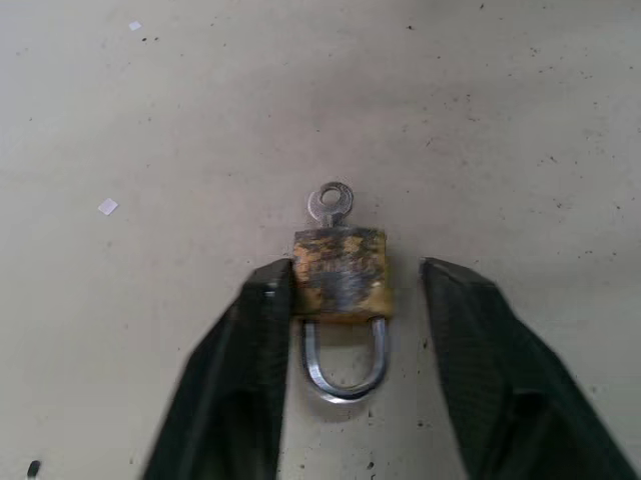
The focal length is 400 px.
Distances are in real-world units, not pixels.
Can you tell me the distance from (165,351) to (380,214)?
65 mm

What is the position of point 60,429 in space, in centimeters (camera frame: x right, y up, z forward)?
(-6.0, -4.3, 8.9)

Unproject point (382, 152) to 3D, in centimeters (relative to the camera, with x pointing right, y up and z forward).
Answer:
(1.8, 2.6, 11.6)

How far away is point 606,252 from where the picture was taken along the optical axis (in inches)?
3.81

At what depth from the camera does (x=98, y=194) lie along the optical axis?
11.9 cm

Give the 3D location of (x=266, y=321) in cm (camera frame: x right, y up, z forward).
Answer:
(-1.2, -1.7, 8.5)

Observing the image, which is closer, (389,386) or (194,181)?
(389,386)

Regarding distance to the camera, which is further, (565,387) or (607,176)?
(607,176)

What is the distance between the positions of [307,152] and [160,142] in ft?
0.158

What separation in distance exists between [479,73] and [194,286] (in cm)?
10.9

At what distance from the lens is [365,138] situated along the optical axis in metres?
0.119

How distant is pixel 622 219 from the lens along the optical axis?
10.0cm

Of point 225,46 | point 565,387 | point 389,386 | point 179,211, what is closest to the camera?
point 565,387

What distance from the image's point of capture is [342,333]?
3.80 inches

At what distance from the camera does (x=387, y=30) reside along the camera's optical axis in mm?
139

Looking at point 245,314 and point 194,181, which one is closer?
point 245,314

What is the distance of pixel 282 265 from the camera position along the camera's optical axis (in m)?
0.101

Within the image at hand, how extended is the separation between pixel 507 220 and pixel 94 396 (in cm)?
11.1

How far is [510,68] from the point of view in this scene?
0.411ft

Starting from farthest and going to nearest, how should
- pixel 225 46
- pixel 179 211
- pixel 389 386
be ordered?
1. pixel 225 46
2. pixel 179 211
3. pixel 389 386

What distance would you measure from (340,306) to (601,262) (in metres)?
0.065

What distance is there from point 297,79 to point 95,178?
0.072 meters

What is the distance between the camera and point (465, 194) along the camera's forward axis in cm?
10.8
